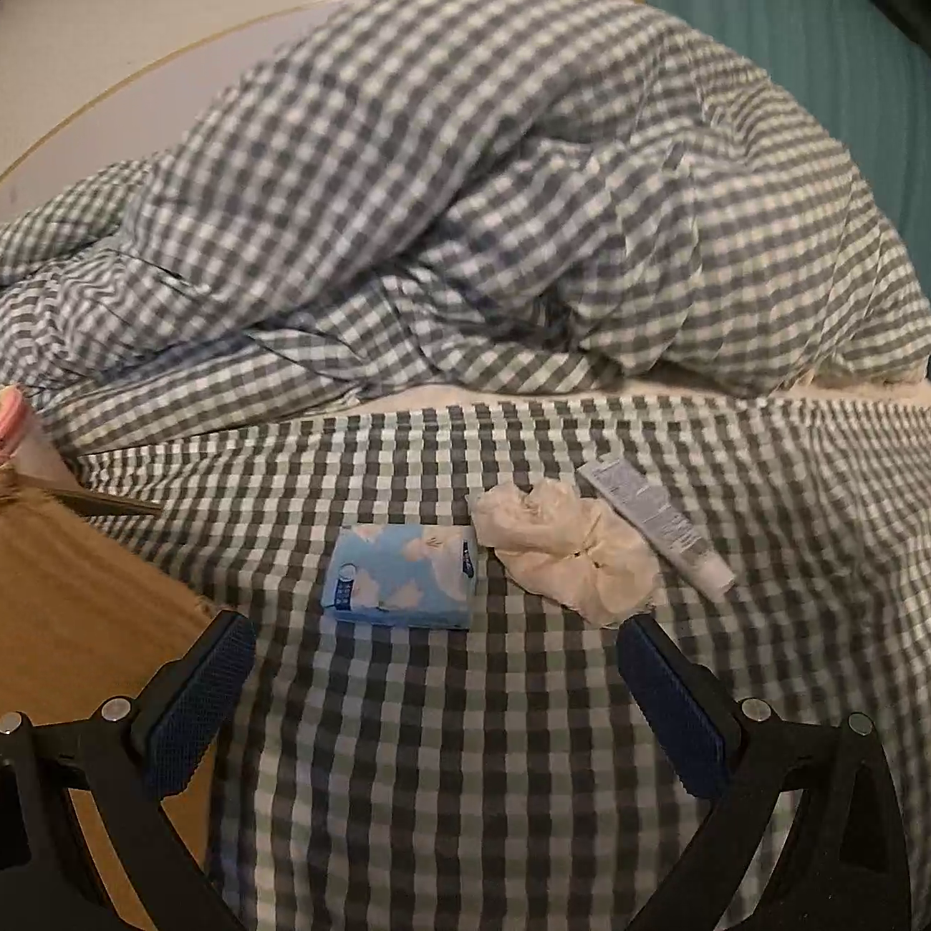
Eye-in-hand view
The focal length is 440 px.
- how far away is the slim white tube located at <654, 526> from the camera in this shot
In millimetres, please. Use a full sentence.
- The camera sees the slim white tube located at <654, 526> at a depth of 221 millimetres.
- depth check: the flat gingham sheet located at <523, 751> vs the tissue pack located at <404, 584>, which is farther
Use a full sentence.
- Of the flat gingham sheet located at <523, 751> and the tissue pack located at <404, 584>, the one sitting further away is the tissue pack.
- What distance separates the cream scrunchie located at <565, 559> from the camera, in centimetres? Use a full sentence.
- The cream scrunchie located at <565, 559> has a depth from the camera of 19.9 centimetres.
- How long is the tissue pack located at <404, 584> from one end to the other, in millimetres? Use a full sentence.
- The real-world length of the tissue pack located at <404, 584> comes to approximately 76 millimetres.
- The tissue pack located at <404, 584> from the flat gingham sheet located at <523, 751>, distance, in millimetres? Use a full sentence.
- The distance separating the tissue pack located at <404, 584> and the flat gingham sheet located at <523, 751> is roughly 95 millimetres.
